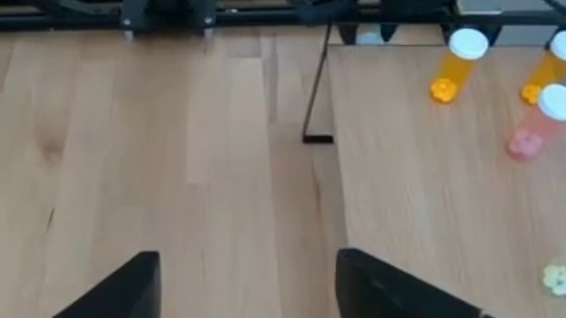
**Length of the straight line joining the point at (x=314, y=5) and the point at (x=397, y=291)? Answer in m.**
Approximately 0.475m

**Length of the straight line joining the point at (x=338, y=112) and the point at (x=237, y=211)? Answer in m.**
Approximately 0.170m

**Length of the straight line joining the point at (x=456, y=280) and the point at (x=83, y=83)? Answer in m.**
Approximately 0.487m

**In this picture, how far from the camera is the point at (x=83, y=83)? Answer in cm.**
Approximately 62.6cm

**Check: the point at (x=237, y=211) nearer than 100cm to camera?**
Yes

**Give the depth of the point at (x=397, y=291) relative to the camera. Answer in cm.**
Approximately 8.4cm

